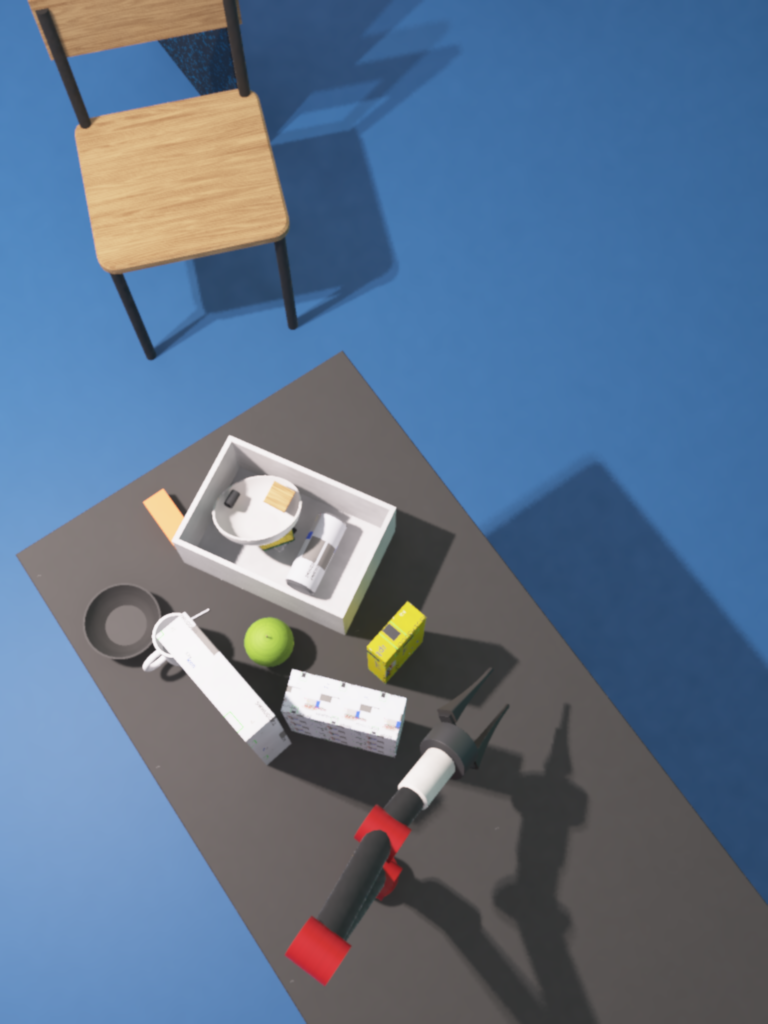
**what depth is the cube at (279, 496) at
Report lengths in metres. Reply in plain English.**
Its depth is about 1.80 metres.

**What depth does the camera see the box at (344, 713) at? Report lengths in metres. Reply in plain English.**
I'd estimate 1.60 metres.

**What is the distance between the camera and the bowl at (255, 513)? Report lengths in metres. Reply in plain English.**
1.87 metres from the camera.

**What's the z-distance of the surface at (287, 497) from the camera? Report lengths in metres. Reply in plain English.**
Looks like 1.80 metres.

